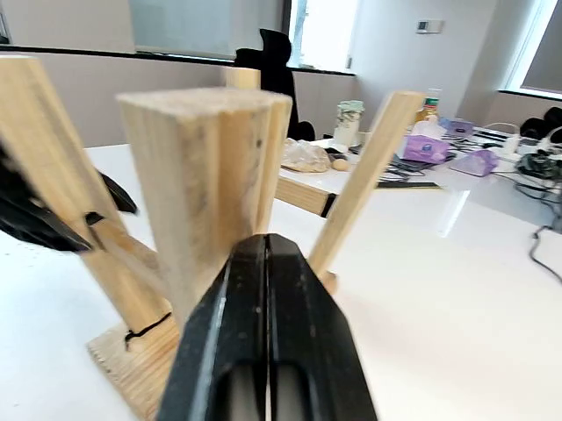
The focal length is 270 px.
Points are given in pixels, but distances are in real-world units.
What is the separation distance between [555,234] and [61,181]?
0.76 metres

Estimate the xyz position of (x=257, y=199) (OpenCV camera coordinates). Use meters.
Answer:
(-0.006, -0.009, 0.096)

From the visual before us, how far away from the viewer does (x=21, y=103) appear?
12.6 cm

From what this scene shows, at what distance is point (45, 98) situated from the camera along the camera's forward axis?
0.13 metres

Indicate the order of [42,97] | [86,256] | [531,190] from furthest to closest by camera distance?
[531,190]
[86,256]
[42,97]

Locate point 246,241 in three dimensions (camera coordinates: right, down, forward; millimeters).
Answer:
(-9, 5, 82)

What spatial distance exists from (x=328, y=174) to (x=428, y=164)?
0.34 m

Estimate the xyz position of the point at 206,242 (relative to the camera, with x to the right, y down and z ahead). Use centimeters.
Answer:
(-2.3, 0.6, 9.0)

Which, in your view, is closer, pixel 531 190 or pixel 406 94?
pixel 406 94

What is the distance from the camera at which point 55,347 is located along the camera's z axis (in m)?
0.24

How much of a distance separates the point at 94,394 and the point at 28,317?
121 mm

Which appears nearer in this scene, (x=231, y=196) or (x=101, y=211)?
(x=231, y=196)

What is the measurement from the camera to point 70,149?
14.9 cm

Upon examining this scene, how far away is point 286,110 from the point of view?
9.4cm

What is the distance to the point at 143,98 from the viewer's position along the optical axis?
79 millimetres

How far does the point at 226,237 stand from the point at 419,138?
85.4 centimetres

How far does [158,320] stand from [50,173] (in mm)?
151

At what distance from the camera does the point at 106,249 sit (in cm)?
17.5

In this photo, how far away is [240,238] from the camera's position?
9.7cm

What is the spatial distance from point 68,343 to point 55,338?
1.4 centimetres

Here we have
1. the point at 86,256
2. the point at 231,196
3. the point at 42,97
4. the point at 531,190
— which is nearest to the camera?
the point at 231,196

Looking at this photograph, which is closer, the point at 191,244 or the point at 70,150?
the point at 191,244

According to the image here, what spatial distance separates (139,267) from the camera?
0.510ft
